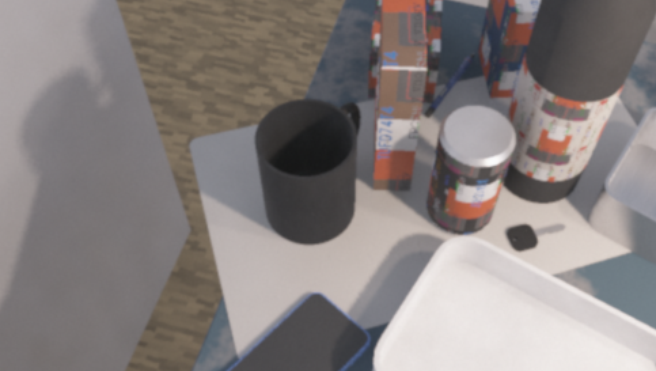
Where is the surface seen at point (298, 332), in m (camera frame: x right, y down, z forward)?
(-0.025, 0.126, 0.646)

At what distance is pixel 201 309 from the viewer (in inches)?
59.92

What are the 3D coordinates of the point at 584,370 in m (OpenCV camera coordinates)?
(0.222, 0.160, 0.625)

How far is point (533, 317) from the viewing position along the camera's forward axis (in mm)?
654

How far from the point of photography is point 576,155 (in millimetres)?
660

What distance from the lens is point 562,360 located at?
63.0 centimetres

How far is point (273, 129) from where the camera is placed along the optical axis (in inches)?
26.45

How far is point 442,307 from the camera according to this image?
0.661 metres

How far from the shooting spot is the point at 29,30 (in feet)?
3.012

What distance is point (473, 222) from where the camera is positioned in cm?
68.2

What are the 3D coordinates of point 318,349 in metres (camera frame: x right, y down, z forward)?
(-0.007, 0.140, 0.637)

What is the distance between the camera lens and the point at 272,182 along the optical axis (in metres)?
0.637
